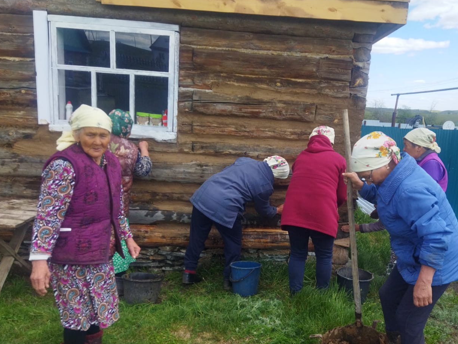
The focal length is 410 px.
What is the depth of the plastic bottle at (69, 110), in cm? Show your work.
Endpoints: (67, 101), (68, 120)
Actual size ≈ 21.3 cm
Apparent size = √((68 - 67)² + (120 - 101)²) = 19 px
Depth = focal length × actual size / apparent size = 410 × 21.3 / 19 = 459.6 cm
